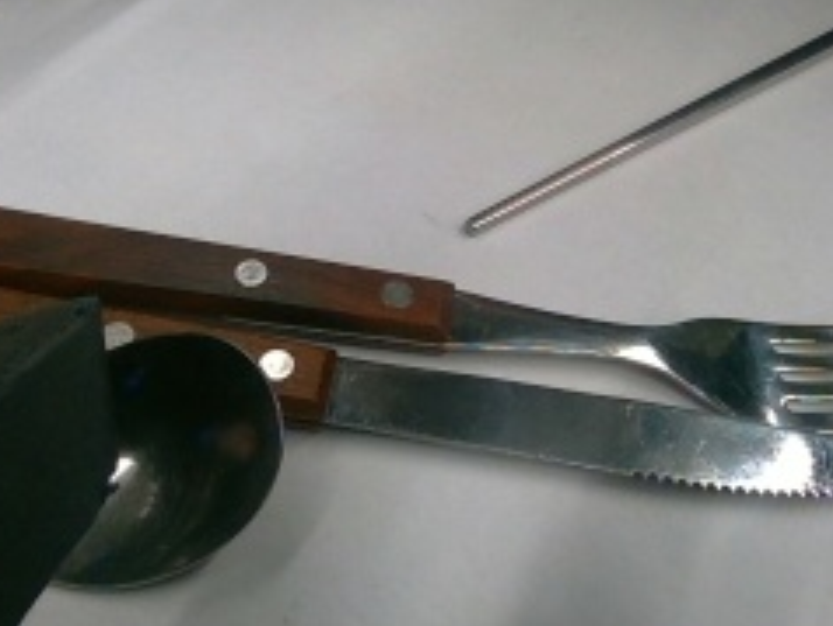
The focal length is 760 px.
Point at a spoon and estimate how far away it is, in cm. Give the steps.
Location: (194, 407)
Edge pixels: (153, 581), (212, 336)
Span in pixels = sqrt((212 - 153)^2 + (581 - 336)^2) = 252 px
Actual span: about 3.6 cm
Depth = focal length * actual span / span in pixels = 760 * 3.6 / 252 = 10.9 cm
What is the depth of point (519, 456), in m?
0.132
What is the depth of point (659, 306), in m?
0.155
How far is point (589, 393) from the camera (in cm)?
14.1
